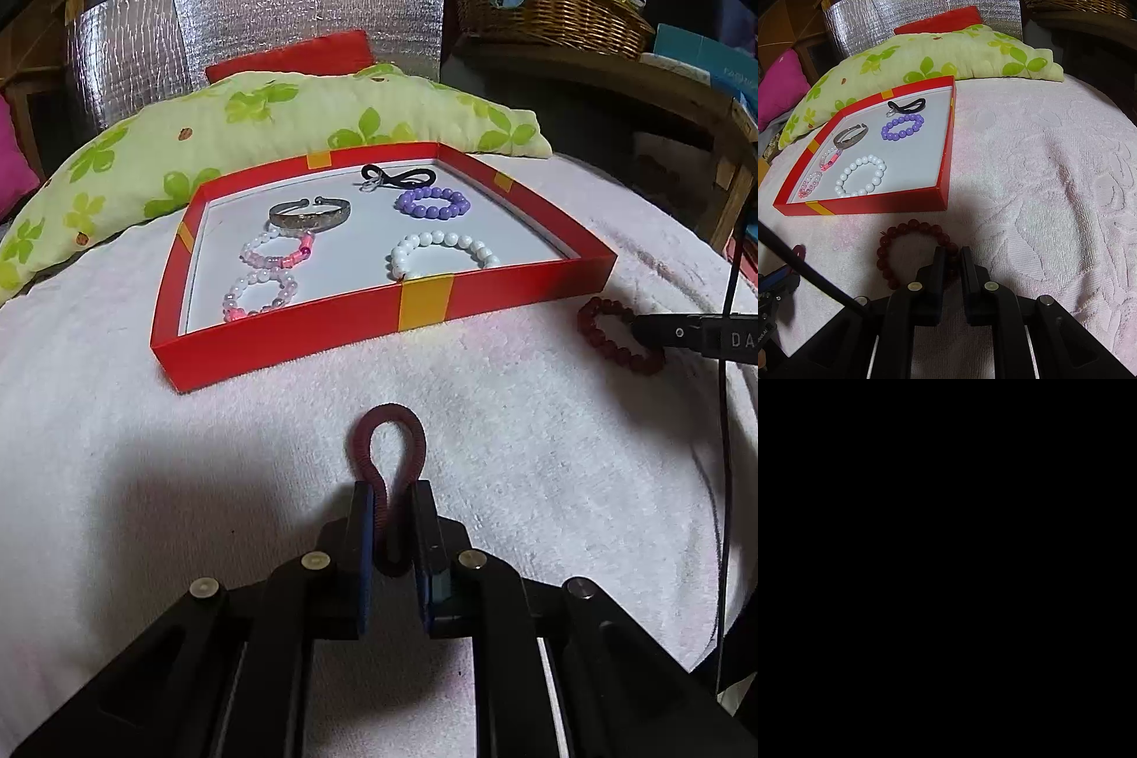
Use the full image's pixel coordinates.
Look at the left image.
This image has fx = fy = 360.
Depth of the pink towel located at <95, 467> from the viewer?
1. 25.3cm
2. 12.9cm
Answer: 2
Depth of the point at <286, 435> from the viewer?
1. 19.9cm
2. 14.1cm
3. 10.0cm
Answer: 2
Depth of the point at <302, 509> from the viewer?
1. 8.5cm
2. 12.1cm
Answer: 2
